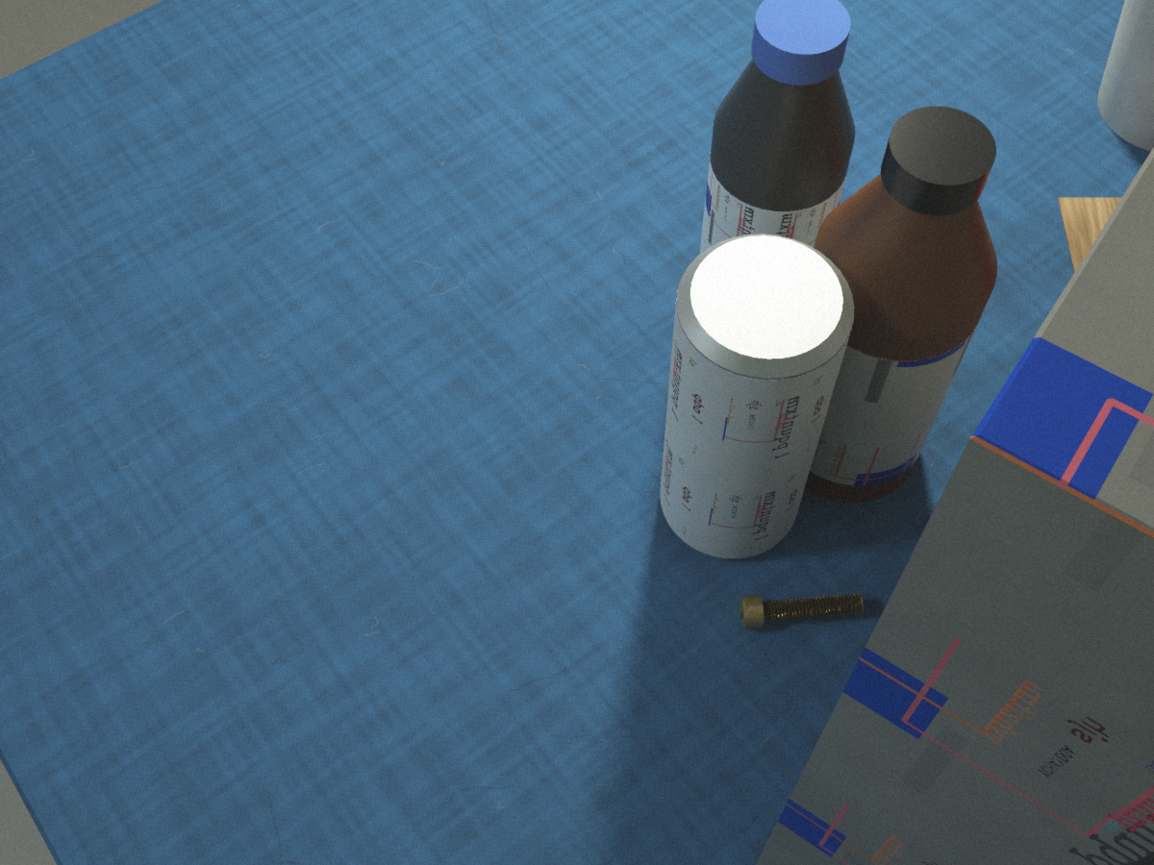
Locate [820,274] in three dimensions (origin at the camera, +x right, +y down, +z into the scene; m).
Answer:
(0.073, -0.047, 0.378)

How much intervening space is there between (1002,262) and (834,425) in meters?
0.154

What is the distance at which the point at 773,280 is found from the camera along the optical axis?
1.238 ft

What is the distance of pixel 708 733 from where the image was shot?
1.459ft

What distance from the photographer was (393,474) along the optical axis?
1.638 feet

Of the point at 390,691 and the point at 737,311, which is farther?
the point at 390,691

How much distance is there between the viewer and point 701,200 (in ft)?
1.859

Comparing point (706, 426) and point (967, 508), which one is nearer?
point (967, 508)

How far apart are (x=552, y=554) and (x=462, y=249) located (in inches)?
6.01

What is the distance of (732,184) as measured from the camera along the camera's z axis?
44.2 cm

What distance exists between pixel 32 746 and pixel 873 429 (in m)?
0.316

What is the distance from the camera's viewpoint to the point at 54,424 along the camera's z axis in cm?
51.4

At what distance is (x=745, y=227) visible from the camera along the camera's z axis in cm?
45.5

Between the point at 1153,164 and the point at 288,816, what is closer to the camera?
the point at 1153,164

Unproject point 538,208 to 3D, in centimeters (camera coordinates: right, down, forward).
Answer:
(-1.7, -10.1, 56.6)

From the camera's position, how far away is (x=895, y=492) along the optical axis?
0.491m

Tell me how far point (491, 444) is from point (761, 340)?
0.548 ft
